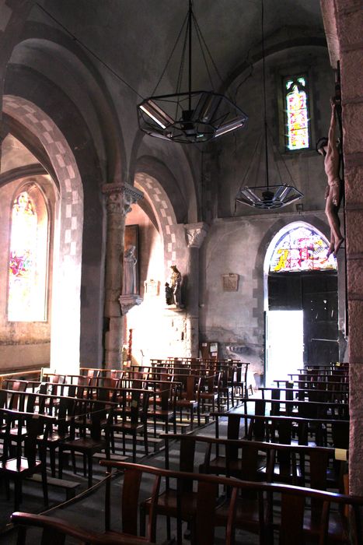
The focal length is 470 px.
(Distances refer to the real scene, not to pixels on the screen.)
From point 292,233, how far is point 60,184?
7917 millimetres

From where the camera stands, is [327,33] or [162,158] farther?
[162,158]

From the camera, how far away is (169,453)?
610cm

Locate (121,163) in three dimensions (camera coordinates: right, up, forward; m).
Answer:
(-1.42, 2.59, 11.20)

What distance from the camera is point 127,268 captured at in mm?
11148

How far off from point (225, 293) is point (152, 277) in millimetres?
3568

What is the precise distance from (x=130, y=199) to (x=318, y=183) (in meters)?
6.65

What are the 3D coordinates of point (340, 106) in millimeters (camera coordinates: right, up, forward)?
(1406, 1472, 4188)

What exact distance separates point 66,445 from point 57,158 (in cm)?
777

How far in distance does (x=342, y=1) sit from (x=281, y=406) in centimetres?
827

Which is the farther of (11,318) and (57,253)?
(11,318)

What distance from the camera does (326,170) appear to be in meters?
4.45

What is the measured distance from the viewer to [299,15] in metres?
14.4

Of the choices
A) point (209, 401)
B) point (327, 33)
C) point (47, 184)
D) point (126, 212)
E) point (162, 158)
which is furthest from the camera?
point (47, 184)

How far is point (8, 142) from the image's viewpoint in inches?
552

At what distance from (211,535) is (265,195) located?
10.7 m

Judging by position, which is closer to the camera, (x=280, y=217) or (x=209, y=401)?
(x=209, y=401)

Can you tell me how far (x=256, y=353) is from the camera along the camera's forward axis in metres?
15.1

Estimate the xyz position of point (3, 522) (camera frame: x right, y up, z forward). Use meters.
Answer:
(-1.45, -2.03, 3.85)

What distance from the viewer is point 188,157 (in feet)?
50.7

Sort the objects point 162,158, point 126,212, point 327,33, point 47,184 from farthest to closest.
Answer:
point 47,184 > point 162,158 > point 126,212 > point 327,33

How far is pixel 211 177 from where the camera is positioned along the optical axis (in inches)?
645

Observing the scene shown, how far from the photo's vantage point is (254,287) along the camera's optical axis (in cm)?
1541
